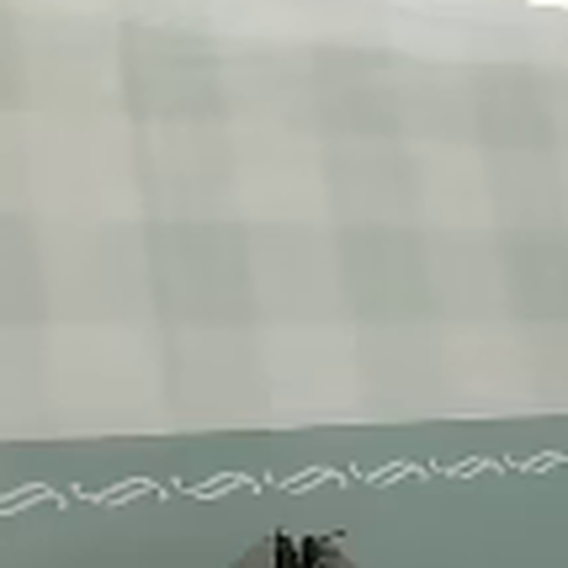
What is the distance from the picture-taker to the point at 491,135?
0.535 m

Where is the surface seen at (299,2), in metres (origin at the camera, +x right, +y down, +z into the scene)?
(0.006, -0.111, 0.516)

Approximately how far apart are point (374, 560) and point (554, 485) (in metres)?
0.088

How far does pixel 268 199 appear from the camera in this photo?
0.477 meters

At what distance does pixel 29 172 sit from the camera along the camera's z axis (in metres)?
0.439

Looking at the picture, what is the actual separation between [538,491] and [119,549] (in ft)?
0.559

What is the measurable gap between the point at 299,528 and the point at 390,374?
72mm

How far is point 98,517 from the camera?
15.98 inches

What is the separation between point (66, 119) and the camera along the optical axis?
45.2 centimetres

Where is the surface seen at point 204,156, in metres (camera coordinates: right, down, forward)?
(-0.029, -0.046, 0.471)

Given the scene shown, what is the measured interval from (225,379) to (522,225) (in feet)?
0.509

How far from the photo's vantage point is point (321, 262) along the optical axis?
477 mm

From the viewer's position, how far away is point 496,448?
0.482 meters

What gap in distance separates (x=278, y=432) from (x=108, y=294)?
0.076m

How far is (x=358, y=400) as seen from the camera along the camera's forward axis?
463 millimetres

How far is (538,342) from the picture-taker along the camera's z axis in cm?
50.9

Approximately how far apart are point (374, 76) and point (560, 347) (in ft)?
0.434

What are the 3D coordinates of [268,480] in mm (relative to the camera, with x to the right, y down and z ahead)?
(-6, 68, 437)
